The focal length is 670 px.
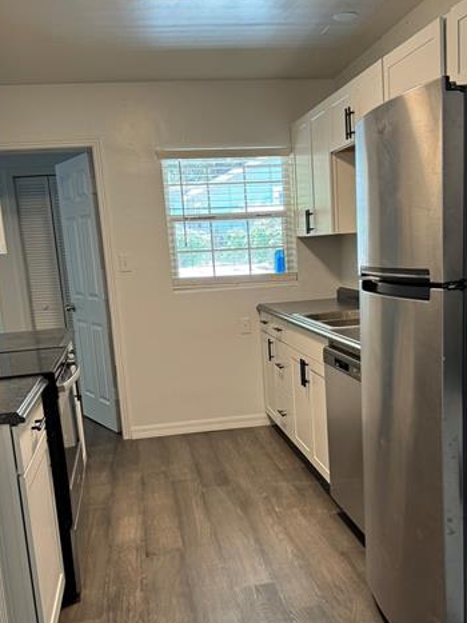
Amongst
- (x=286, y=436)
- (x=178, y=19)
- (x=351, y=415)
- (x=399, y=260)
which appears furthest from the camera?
(x=286, y=436)

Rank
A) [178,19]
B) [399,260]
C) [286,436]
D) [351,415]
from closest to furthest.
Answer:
[399,260] → [351,415] → [178,19] → [286,436]

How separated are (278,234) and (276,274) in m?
0.30

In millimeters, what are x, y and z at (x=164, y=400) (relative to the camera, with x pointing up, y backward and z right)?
(-660, -4911, -502)

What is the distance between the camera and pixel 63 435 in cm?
258

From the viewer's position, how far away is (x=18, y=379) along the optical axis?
7.94 ft

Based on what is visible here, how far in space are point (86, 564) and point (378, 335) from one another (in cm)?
170

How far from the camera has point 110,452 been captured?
179 inches

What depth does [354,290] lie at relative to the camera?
4743mm

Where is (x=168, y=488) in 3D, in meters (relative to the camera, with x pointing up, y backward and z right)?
(-1.02, -3.78, -0.37)

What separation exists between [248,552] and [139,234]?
2.60 meters

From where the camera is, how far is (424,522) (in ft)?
6.30

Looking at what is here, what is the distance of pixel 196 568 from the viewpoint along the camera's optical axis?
9.15 ft

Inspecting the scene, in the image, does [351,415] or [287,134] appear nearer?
[351,415]

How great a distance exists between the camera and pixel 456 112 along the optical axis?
174 cm

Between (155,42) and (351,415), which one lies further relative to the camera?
(155,42)

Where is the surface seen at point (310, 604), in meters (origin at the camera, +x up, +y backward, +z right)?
(-1.11, -2.43, 0.29)

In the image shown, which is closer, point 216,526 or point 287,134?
point 216,526

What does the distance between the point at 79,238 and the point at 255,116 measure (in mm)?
1590

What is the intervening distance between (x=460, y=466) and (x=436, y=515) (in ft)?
0.55

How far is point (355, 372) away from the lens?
277cm

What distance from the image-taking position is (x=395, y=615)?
2138 millimetres

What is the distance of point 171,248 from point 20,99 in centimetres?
136
